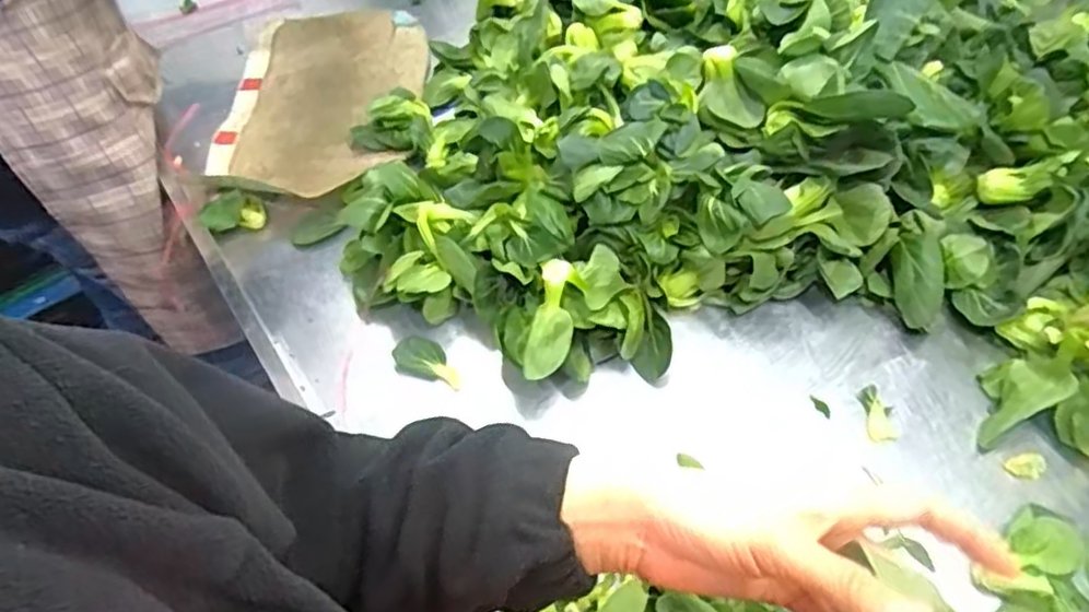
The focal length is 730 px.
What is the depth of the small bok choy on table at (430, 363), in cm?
70.4
